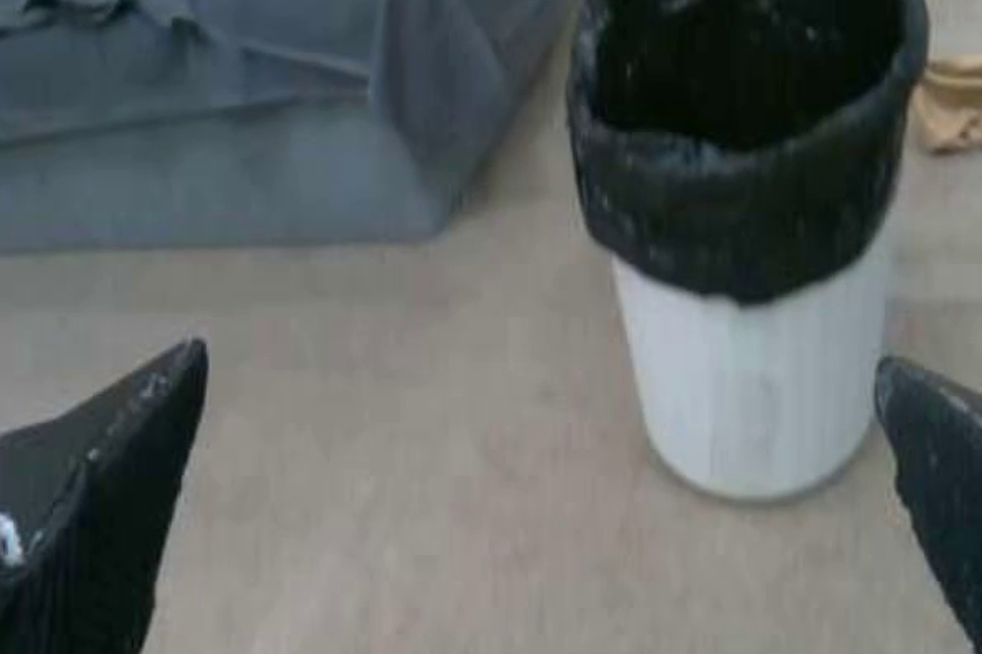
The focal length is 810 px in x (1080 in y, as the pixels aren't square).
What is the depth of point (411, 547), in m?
0.73
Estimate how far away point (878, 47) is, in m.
0.58
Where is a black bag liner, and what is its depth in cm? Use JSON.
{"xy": [743, 83], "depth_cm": 69.3}
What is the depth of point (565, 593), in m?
0.66
